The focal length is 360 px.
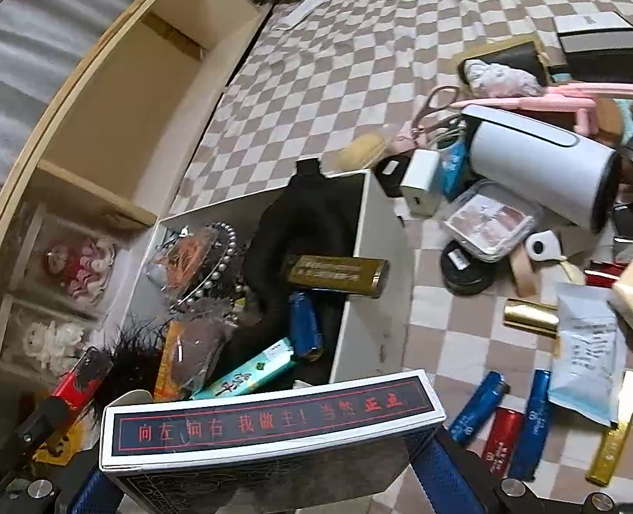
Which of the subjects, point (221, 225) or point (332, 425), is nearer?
point (332, 425)

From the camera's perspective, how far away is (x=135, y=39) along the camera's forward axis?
0.792 m

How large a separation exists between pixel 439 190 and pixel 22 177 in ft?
1.863

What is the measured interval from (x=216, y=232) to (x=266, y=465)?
232 millimetres

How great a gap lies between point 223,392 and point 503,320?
0.713 ft

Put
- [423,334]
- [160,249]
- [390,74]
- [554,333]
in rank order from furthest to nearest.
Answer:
[390,74] > [160,249] > [423,334] > [554,333]

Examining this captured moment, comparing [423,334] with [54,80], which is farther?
[54,80]

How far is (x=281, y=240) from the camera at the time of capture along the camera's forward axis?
0.894ft

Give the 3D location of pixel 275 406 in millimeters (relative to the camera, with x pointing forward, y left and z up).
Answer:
(84, 10, -37)

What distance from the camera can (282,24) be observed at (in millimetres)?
732

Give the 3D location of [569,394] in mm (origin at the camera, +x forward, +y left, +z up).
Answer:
(175, -166, -77)

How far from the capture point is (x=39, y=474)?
0.409 m

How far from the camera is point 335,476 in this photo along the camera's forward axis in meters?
0.089

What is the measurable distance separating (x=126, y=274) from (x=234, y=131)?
329mm

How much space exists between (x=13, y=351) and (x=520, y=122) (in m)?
0.748

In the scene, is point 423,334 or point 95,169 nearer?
point 423,334

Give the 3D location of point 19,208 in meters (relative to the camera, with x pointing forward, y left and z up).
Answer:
(0.460, 0.502, 0.110)

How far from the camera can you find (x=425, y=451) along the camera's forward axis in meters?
0.092

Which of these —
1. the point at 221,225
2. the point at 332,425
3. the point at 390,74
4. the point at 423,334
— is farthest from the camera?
the point at 390,74

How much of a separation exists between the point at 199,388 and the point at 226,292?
9.3 centimetres

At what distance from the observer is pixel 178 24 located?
34.07 inches

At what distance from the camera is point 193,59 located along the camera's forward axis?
94.3cm

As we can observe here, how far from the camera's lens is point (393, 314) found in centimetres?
26.9
